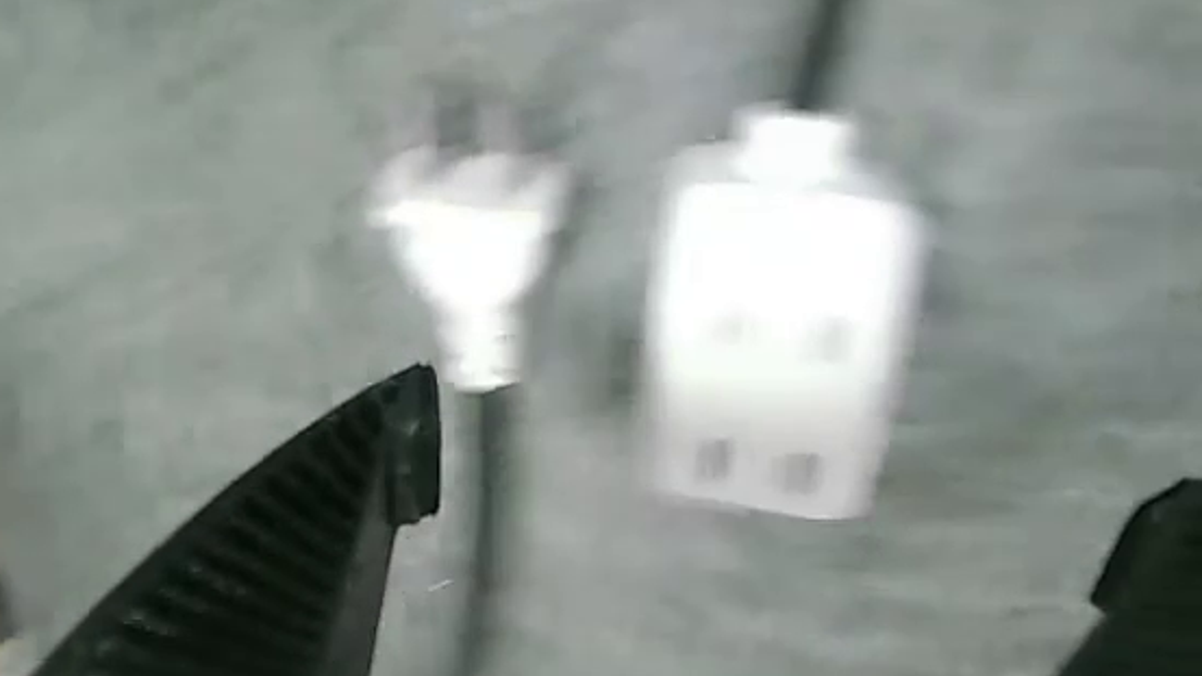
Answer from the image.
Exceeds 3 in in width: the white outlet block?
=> no
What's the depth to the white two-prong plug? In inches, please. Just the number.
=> 5.7
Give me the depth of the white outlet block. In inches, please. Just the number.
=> 5.7
